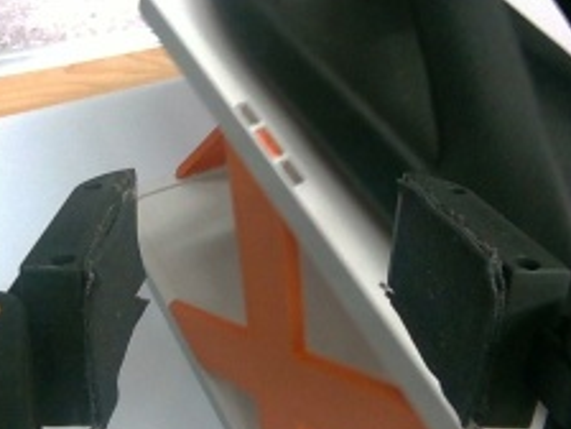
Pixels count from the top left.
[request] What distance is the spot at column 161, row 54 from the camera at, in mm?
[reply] Its depth is about 463mm.
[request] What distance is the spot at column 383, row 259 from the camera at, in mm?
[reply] Its depth is about 169mm.
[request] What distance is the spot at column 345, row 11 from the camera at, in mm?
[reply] Its depth is about 197mm.
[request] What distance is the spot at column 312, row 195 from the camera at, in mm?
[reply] Its depth is about 174mm.
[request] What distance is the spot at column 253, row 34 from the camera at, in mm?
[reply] Its depth is about 187mm.
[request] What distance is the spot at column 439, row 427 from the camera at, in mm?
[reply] Its depth is about 154mm.
